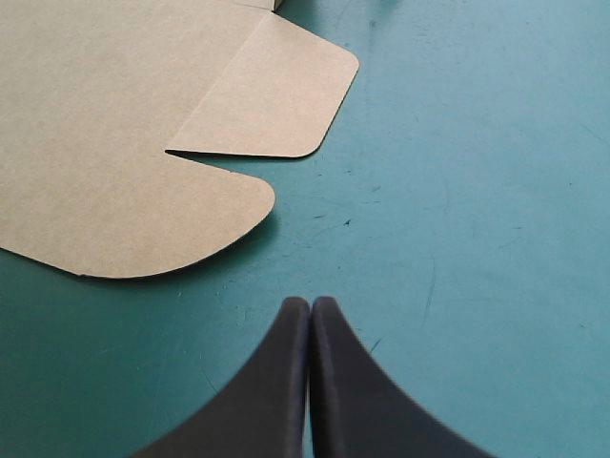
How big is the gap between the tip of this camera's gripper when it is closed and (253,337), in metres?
0.137

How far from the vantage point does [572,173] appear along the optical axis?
1.013 feet

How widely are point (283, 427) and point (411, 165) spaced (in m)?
0.270

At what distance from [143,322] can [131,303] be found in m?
0.014

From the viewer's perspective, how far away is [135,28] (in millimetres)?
416

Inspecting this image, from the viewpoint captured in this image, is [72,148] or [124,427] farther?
[72,148]

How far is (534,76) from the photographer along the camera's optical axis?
14.38 inches

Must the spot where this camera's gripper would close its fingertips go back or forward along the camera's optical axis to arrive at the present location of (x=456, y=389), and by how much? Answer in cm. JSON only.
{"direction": "forward", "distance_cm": 11.1}

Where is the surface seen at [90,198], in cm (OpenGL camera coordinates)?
(-13.9, 0.5, -30.8)

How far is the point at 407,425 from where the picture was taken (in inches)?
2.65

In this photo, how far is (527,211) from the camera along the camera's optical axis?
0.961 ft

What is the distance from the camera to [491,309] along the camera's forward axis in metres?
0.257

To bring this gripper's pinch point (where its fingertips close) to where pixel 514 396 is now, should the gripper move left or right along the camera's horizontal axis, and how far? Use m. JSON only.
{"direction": "right", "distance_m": 0.101}

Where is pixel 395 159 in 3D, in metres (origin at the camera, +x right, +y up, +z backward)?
(0.062, 0.032, -0.321)

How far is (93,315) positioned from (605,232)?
29.9cm

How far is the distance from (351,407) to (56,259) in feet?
0.854

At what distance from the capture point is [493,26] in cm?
40.4

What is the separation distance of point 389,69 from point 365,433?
0.347 m

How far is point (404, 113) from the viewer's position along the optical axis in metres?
0.347

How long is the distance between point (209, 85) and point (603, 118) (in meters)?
0.290

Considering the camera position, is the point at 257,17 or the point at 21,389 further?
the point at 257,17

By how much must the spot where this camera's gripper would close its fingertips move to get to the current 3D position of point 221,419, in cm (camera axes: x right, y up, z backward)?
(-1.3, 0.2, 5.4)

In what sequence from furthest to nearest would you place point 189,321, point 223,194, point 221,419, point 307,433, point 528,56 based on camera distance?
1. point 528,56
2. point 223,194
3. point 189,321
4. point 307,433
5. point 221,419

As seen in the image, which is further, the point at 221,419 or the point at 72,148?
the point at 72,148

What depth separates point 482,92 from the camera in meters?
0.357

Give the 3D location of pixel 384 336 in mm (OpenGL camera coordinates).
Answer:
(43, -69, -250)

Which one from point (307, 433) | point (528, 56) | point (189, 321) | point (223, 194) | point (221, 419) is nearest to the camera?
point (221, 419)
